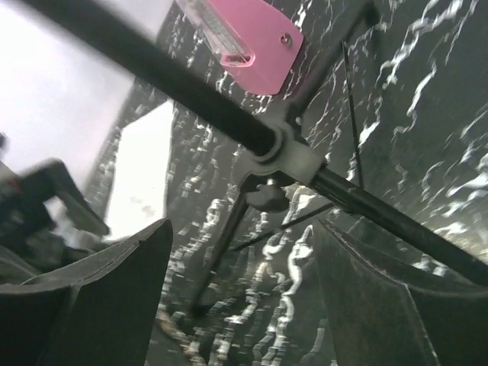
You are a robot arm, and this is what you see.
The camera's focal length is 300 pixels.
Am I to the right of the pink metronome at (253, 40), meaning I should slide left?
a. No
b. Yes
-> a
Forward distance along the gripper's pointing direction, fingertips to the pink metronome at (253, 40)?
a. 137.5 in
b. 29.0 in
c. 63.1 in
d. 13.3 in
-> d
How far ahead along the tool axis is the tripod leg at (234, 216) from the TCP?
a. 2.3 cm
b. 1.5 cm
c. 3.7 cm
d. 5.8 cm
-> d
